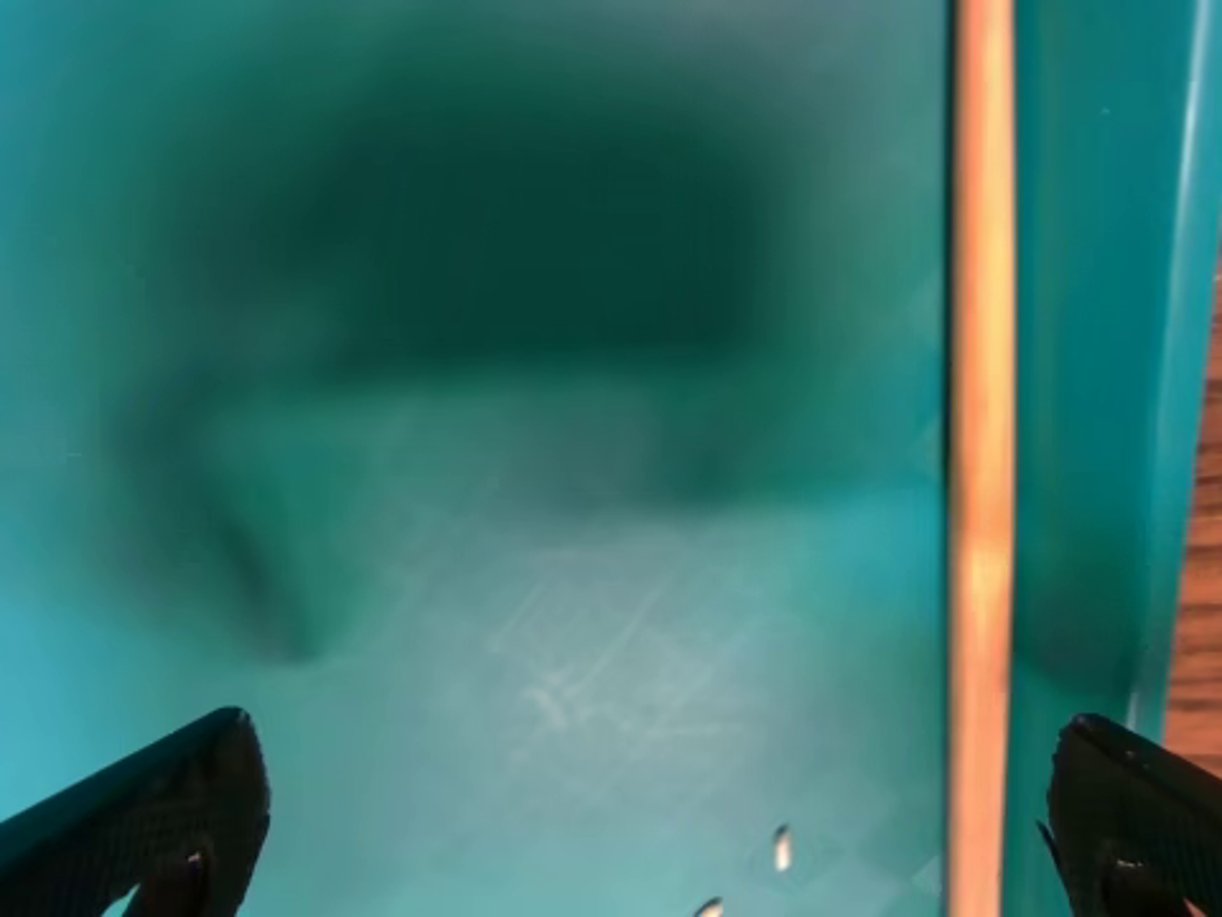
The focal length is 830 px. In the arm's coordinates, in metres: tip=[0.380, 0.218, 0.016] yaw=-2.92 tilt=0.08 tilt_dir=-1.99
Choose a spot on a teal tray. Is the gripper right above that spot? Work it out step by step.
Teal tray: at (561, 510)
Where the gripper would land: (647, 665)
Error right in the picture ≈ -0.010 m
Error up in the picture ≈ 0.024 m
Picture right, in the arm's axes = (cos(yaw), sin(yaw)) = (cos(-2.92), sin(-2.92)) = (-0.976, -0.220)
Picture up, in the arm's axes = (-sin(yaw), cos(yaw)) = (0.220, -0.976)
Move = error right × picture right + error up × picture up = -0.010 × (-0.976, -0.220) + 0.024 × (0.220, -0.976) = (0.015, -0.021) m
Target = tip + move = (0.380, 0.218) + (0.015, -0.021) = (0.395, 0.197) m
Distance to move = √(0.015² + (-0.021)²) = 0.026 m
Lined up (within 0.02 m)? 0.026 ≥ 0.02, so no
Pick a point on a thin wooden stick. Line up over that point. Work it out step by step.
Thin wooden stick: at (983, 436)
Where the gripper would land: (647, 665)
Error right in the picture ≈ 0.040 m
Error up in the picture ≈ 0.034 m
Picture right, in the arm's axes = (cos(yaw), sin(yaw)) = (cos(-2.92), sin(-2.92)) = (-0.976, -0.220)
Picture up, in the arm's axes = (-sin(yaw), cos(yaw)) = (0.220, -0.976)
Move = error right × picture right + error up × picture up = 0.040 × (-0.976, -0.220) + 0.034 × (0.220, -0.976) = (-0.032, -0.042) m
Target = tip + move = (0.380, 0.218) + (-0.032, -0.042) = (0.348, 0.176) m
Distance to move = √((-0.032)² + (-0.042)²) = 0.053 m
Lined up before the move (within 0.02 m)? 0.053 ≥ 0.02, so no
